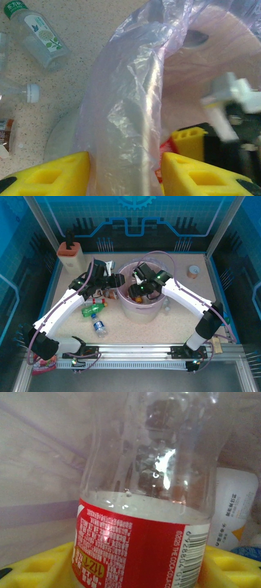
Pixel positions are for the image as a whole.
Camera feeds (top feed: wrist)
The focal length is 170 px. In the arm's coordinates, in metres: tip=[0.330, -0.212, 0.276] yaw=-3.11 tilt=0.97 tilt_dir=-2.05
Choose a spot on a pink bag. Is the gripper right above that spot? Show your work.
Pink bag: at (127, 104)
Going straight down, the gripper lands at: (39, 157)
Offset right in the image ≈ -0.021 m, ignoring height (the point only appears right of the landing spot because of the viewpoint)
Offset up in the image ≈ 0.022 m
Image right, in the arm's axes = (cos(yaw), sin(yaw)) = (cos(-3.11), sin(-3.11)) = (-1.000, -0.032)
Image up, in the arm's axes = (-sin(yaw), cos(yaw)) = (0.032, -1.000)
Move = offset right * image right + offset up * image up = -0.021 * (-1.000, -0.032) + 0.022 * (0.032, -1.000) = (0.022, -0.021) m
Goal = tip + move = (0.330, -0.212) + (0.022, -0.021) = (0.352, -0.233) m
Distance to move = sqrt(0.022^2 + (-0.021)^2) = 0.030 m
Lined up (within 0.02 m)? 0.030 >= 0.02, so no
